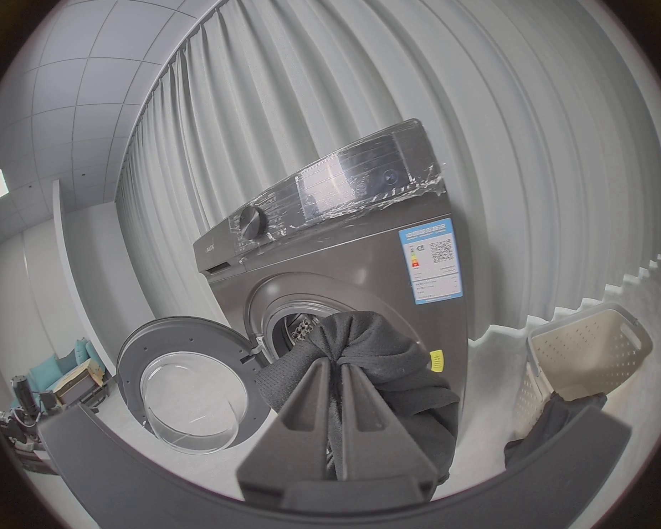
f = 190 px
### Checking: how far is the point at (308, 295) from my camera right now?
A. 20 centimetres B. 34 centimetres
B

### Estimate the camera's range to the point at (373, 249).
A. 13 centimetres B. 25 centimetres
B

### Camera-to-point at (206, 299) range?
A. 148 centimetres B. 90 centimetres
A

